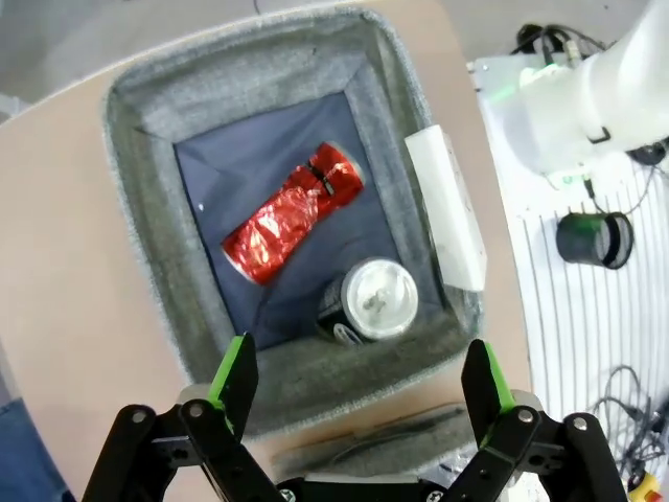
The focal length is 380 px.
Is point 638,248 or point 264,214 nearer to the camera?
point 264,214

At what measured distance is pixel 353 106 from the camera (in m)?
0.31

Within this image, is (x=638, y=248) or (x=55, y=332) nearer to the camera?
(x=55, y=332)

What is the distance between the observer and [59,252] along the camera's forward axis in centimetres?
27.1

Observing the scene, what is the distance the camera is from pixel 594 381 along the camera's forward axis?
1.704 feet

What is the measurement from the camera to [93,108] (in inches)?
10.76

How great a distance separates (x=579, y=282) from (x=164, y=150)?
0.58 metres

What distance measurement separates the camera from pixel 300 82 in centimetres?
28.7

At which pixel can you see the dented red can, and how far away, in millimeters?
[287,214], 268 millimeters

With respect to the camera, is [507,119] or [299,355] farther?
[507,119]

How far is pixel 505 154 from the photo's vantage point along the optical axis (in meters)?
0.42

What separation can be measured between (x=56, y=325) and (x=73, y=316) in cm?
2.2

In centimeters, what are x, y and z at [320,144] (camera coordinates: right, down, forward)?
(-1.8, -10.6, 30.6)

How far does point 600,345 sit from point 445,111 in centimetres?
47.9

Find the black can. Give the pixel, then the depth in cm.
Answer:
[368,301], 25.0 cm

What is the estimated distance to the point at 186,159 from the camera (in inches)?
11.45

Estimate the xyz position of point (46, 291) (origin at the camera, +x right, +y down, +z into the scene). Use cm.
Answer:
(-26.9, 1.9, 26.9)

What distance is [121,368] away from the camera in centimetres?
28.3

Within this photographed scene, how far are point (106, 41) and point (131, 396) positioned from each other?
3.218 ft
